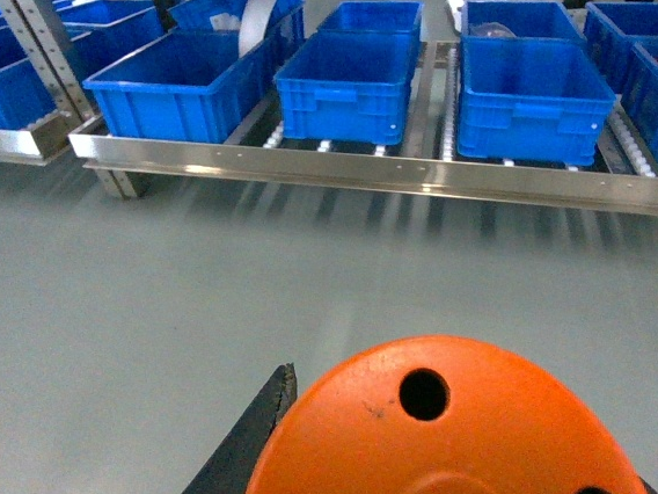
[request] Does point (415, 429) lie farther from the camera than point (299, 72)?
[reply] no
[request] Under 1 in from the camera, the orange cap at (457, 451)?
[reply] no
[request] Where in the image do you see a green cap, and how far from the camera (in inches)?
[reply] There isn't a green cap in this view.
